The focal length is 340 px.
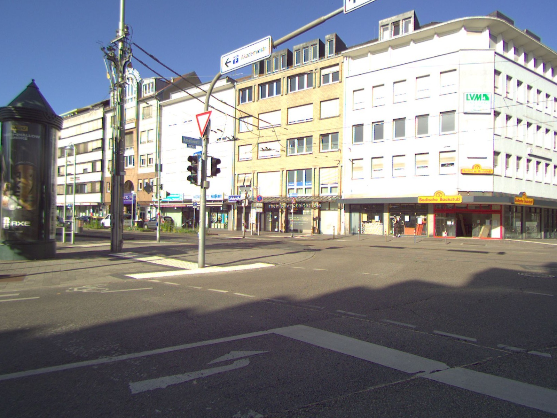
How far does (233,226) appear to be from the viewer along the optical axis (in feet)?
129

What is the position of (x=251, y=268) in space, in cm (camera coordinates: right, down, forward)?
(-76, 157, 942)

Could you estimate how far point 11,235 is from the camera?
9720 mm

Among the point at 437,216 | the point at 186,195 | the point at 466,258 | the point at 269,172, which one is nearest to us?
the point at 466,258

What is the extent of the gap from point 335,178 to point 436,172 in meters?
8.61

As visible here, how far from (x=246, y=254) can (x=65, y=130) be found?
63.1m

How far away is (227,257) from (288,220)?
2458cm

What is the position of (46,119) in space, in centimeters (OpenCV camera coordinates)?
(-721, -267, 1034)

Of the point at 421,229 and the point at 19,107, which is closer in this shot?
the point at 19,107

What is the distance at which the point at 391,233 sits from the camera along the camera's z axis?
1114 inches

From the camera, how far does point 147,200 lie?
1874 inches

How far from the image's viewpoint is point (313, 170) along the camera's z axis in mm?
34056

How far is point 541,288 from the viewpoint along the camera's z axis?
23.9 ft

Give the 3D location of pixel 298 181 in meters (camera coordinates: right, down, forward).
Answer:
(2.00, -2.70, 35.07)

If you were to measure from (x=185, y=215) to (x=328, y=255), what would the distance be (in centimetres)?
3538

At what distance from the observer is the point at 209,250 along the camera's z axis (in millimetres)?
12475

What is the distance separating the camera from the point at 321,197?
31865mm

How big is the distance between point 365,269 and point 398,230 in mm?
20602

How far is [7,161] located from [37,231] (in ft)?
6.99

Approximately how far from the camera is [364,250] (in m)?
14.2

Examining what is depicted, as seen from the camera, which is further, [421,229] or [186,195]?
[186,195]

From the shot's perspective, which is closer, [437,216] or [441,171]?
[441,171]

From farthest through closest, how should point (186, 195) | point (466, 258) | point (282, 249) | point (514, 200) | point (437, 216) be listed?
1. point (186, 195)
2. point (437, 216)
3. point (514, 200)
4. point (282, 249)
5. point (466, 258)
